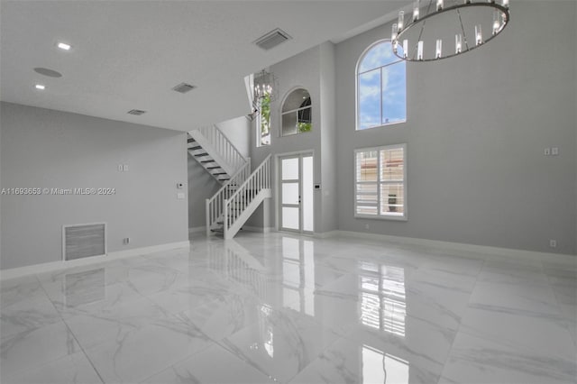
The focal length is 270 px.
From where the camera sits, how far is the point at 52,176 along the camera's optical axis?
4.62 meters

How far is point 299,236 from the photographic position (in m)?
7.68

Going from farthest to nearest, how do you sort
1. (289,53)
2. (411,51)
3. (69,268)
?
(411,51) → (69,268) → (289,53)

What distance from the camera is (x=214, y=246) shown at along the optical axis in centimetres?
648

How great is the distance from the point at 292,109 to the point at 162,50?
604 centimetres

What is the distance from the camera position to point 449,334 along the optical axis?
2.45 meters

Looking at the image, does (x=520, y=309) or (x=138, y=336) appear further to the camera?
(x=520, y=309)

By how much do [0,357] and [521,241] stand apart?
7384 millimetres

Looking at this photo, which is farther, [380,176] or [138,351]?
[380,176]

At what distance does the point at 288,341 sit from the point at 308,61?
750cm

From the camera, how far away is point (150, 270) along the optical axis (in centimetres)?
450

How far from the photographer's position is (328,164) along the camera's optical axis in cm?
773

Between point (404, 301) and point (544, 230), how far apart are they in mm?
3797

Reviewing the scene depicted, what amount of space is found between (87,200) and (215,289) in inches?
129

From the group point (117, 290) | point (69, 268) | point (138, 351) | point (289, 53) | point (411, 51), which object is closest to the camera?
point (138, 351)

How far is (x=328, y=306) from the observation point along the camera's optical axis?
3055 mm

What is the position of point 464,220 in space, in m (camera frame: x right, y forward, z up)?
(3.76, 5.82, -0.61)

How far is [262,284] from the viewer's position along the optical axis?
12.5ft

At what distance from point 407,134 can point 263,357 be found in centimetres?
606

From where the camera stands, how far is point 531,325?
261 cm

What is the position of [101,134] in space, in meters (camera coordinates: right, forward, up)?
(-3.55, 5.17, 1.09)

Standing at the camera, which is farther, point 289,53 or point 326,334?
point 289,53

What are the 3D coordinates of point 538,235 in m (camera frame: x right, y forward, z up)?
(4.61, 5.03, -0.81)
